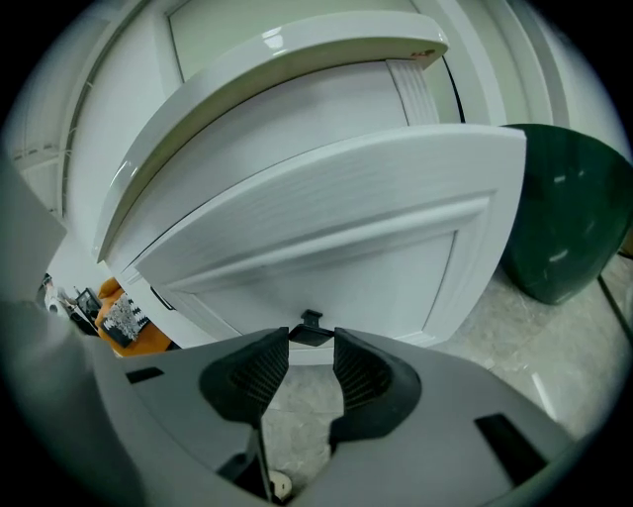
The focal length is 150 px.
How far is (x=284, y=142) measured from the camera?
145 millimetres

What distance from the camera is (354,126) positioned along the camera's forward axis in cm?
13.4

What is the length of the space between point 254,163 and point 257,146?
0.071 feet

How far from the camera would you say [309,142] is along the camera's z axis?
5.73 inches

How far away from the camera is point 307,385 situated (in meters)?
0.47

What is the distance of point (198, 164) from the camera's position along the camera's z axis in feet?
0.50

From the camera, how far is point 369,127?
0.437 feet

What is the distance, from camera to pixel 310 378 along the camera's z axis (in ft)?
1.58

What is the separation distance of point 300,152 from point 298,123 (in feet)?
0.11

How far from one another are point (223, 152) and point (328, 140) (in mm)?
130

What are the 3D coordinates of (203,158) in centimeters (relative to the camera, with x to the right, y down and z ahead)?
(-14.7, -12.5, 14.9)

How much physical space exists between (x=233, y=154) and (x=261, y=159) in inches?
1.47

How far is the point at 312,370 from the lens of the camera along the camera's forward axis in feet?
1.65

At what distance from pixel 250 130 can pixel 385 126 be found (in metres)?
0.15

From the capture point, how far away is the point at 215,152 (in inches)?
5.77

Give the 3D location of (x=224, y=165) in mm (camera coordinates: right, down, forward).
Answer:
(-116, -112, 156)

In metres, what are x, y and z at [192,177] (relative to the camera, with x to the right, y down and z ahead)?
(-0.172, -0.107, 0.161)
